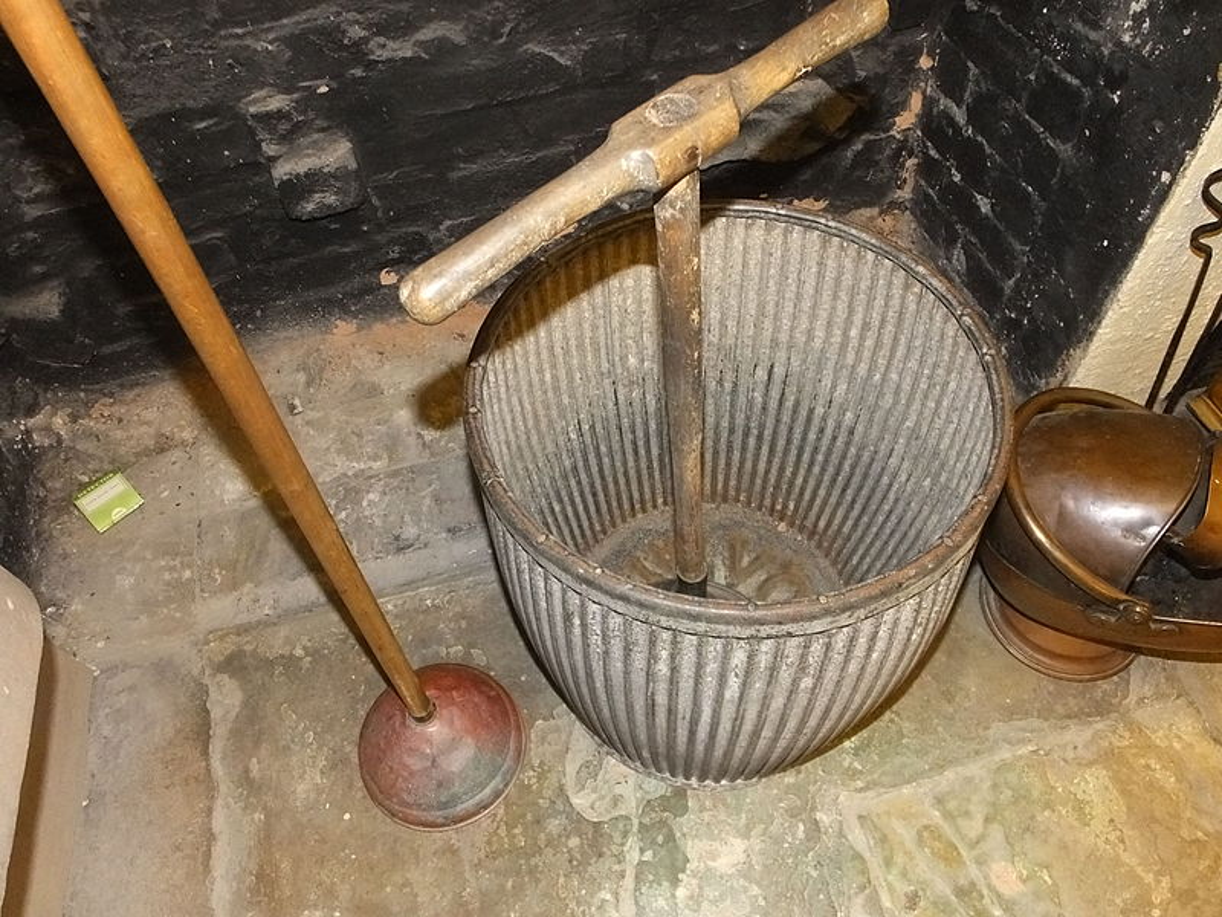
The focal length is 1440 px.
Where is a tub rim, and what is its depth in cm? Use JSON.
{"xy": [720, 609], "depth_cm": 112.3}
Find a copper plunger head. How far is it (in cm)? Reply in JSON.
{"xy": [442, 749], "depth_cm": 149.3}
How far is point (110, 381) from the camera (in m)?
1.796
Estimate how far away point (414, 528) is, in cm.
169.2
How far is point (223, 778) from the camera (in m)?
1.549
